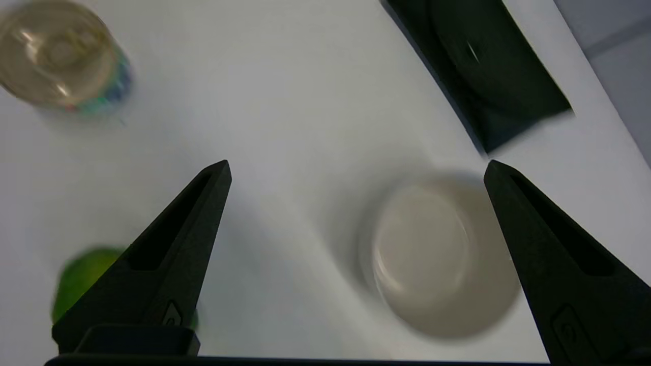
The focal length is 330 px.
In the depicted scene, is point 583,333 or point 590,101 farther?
point 590,101

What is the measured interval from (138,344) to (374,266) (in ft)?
0.644

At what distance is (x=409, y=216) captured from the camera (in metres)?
0.272

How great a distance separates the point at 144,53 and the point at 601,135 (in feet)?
1.437

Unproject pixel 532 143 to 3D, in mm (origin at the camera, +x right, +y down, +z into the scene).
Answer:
(201, -43, 323)

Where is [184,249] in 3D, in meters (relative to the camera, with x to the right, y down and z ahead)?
(-0.037, 0.016, 0.086)

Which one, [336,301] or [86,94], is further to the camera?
[336,301]

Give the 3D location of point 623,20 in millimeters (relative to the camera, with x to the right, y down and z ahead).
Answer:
(250, -141, 279)

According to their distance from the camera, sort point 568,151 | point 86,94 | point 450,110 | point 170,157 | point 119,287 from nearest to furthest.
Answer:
point 119,287 < point 86,94 < point 170,157 < point 450,110 < point 568,151

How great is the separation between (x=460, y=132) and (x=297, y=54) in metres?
0.161

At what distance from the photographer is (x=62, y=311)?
174mm

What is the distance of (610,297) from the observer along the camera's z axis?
0.233 feet

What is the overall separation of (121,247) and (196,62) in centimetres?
14.6

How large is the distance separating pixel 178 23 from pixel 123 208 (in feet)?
0.474

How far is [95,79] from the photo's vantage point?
0.666 ft

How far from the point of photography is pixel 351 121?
0.918ft

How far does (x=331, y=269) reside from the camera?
265 millimetres

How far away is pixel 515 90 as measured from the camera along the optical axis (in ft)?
0.898

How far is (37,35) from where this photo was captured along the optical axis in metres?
0.196

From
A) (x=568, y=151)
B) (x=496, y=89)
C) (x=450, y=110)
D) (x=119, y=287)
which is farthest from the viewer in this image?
(x=568, y=151)

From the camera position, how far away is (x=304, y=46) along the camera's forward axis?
275mm

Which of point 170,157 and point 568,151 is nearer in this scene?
point 170,157

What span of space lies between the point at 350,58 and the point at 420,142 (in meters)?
0.096
